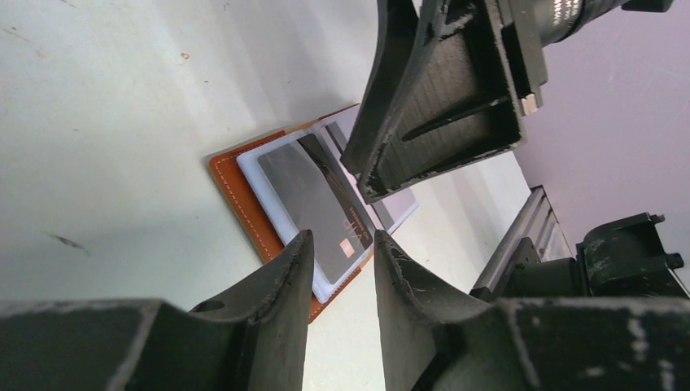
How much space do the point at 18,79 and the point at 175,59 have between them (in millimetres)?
70

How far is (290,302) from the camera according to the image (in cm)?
8.4

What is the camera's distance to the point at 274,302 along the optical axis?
0.076 meters

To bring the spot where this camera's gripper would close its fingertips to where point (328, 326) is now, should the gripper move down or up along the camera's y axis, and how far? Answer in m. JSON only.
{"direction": "down", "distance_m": 0.059}

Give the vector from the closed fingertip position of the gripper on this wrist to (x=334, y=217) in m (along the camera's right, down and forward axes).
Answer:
(-0.007, -0.005, 0.073)

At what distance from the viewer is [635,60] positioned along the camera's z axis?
52.4 centimetres

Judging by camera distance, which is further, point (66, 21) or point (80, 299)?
point (66, 21)

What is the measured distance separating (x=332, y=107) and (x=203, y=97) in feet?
0.353

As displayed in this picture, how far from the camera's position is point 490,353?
3.7 cm

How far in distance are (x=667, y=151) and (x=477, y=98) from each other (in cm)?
57.3

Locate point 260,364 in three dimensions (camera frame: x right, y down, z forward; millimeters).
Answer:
(-14, 28, 58)

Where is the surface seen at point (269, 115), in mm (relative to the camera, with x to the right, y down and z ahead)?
(-50, -53, 226)

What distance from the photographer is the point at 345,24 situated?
331 mm

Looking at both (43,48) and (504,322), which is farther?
(43,48)

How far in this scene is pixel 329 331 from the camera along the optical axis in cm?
20.5

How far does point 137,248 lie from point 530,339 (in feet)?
0.516

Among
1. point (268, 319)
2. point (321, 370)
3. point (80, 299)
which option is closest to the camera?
point (268, 319)

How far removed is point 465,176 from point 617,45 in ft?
1.184

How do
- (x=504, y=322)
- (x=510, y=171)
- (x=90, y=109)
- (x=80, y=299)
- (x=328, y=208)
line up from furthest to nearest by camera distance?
(x=510, y=171) → (x=328, y=208) → (x=90, y=109) → (x=80, y=299) → (x=504, y=322)

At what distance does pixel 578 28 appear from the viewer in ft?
0.583

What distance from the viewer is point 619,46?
0.530 metres

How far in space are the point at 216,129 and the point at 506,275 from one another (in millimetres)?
346

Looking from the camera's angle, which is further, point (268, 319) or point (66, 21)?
point (66, 21)

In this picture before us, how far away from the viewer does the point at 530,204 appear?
0.577 m

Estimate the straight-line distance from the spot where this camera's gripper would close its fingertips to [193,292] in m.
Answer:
0.073

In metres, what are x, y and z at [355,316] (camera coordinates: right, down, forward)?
(0.005, 0.076, 0.223)

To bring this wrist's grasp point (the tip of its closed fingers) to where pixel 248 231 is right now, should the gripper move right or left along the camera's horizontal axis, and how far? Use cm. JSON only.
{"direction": "left", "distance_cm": 5.0}
